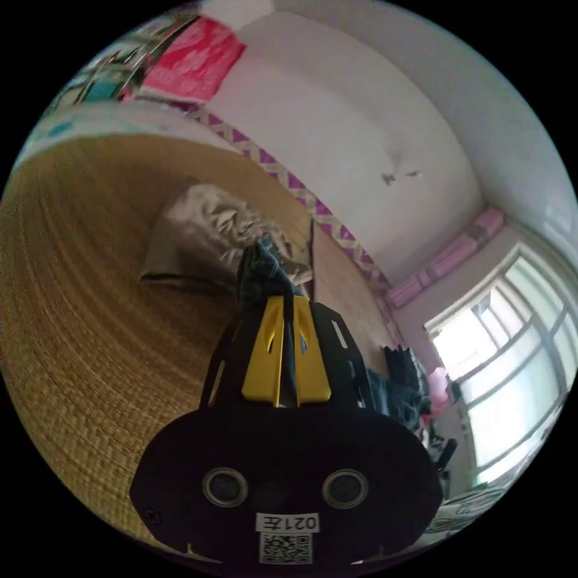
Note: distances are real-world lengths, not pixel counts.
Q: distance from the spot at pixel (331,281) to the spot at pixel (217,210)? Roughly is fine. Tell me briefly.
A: Around 61 centimetres, point to point.
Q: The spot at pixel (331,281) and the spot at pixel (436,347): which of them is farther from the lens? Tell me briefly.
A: Looks like the spot at pixel (436,347).
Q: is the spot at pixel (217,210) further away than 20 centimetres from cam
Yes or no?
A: yes
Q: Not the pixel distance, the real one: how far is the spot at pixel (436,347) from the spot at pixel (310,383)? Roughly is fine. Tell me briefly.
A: Roughly 193 centimetres.
